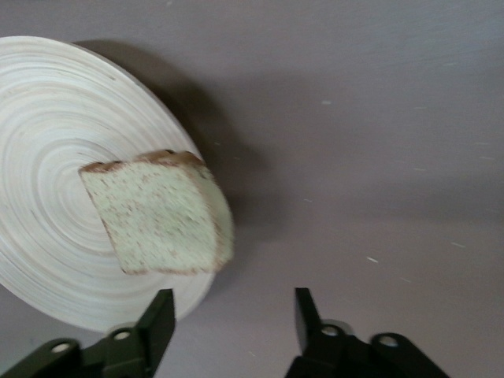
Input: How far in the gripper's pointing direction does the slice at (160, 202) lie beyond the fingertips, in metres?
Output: 0.093 metres
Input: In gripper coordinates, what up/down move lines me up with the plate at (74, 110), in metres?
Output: up by 0.117 metres
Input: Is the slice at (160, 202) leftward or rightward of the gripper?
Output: left
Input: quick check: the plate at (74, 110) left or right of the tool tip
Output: left
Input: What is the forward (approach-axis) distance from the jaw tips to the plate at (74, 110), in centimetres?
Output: 11.4 centimetres
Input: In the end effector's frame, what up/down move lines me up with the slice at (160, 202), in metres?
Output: up by 0.039 metres
